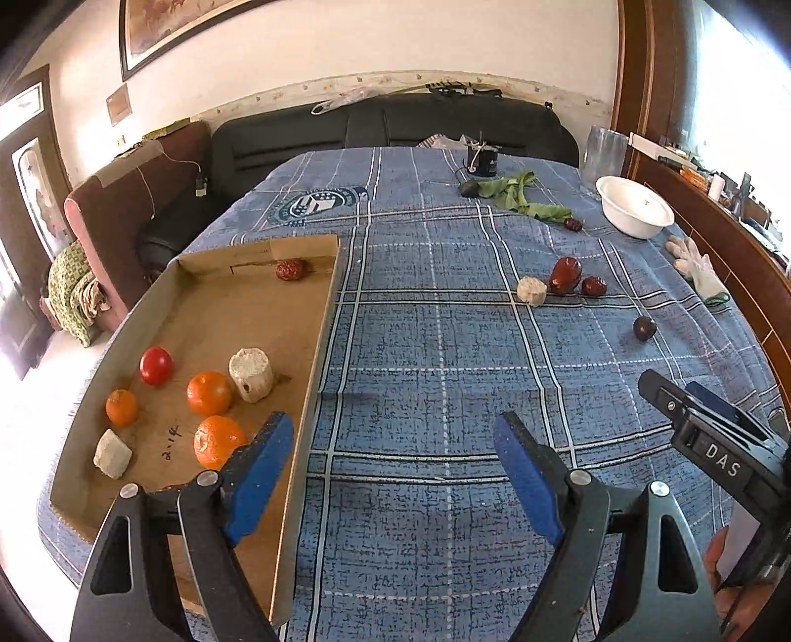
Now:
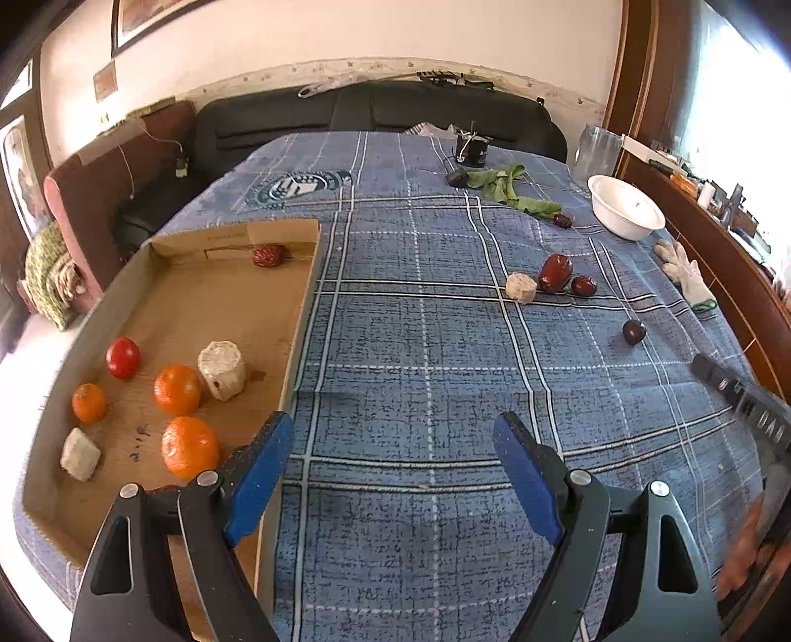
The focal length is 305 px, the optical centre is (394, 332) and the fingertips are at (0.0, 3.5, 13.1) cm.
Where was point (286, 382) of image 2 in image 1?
[311, 386]
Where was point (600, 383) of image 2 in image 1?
[611, 379]
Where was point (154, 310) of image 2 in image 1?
[184, 322]
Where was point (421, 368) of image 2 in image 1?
[437, 369]
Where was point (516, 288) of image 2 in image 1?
[527, 291]
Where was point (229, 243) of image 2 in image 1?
[253, 259]
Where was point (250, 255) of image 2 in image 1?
[274, 269]
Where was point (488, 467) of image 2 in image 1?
[499, 461]
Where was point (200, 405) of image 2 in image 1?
[230, 406]
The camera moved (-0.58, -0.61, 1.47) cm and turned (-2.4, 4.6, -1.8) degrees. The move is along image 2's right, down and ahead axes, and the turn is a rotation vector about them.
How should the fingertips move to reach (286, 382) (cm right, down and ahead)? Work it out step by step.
Same point in image 1: (311, 386)
Lens distortion: too large to triangulate
Estimated depth ≈ 14.3 cm
Right of the camera ≈ -5.3 cm
Down from the camera ≈ 2.5 cm
From the fingertips = (right, down, depth) − fingertips = (-5.3, 2.5, 14.3) − (0.0, 3.5, 13.1) = (-5.3, -1.0, 1.2) cm
Between the fingers? no
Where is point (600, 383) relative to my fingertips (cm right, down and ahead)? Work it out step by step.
Same point in image 1: (611, 379)
Lens distortion: too large to triangulate
Estimated depth ≈ 19.8 cm
Right of the camera ≈ 16.2 cm
Down from the camera ≈ 4.0 cm
From the fingertips = (right, down, depth) − fingertips = (16.2, 4.0, 19.8) − (0.0, 3.5, 13.1) = (16.2, 0.5, 6.7) cm
Between the fingers? no
